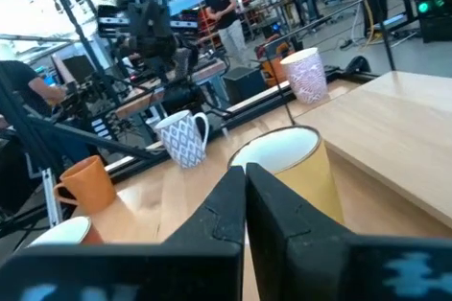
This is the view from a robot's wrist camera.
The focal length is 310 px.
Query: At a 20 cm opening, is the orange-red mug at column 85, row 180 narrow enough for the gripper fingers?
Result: yes
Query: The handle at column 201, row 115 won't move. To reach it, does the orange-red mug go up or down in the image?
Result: up
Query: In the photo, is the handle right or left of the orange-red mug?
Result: right
